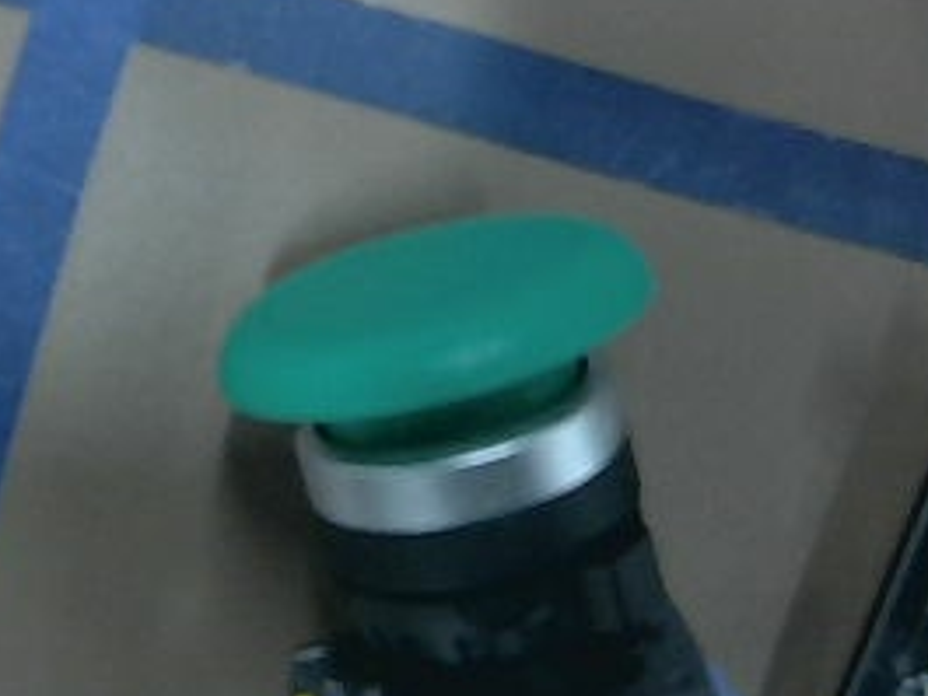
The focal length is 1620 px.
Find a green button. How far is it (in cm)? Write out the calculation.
Pixel: (442, 316)
Opposite edges: (222, 366), (645, 269)
Apparent size = √((645 - 222)² + (366 - 269)²) = 434 px
Actual size ≈ 3.7 cm
Depth = focal length × actual size / apparent size = 1620 × 3.7 / 434 = 13.8 cm
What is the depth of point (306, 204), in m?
0.16
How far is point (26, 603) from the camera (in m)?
0.17
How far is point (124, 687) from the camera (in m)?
0.17
